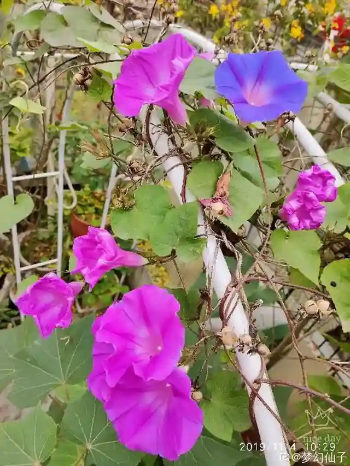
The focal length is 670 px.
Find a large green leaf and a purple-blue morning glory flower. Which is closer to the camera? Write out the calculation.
Large green leaf: at (52, 364), depth ≈ 66.0 cm
Purple-blue morning glory flower: at (260, 85), depth ≈ 50.2 cm
Comparison: 50.2 < 66.0
Closer: purple-blue morning glory flower
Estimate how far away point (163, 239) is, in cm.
50.5
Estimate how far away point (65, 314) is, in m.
0.515
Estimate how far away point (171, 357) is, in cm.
43.2
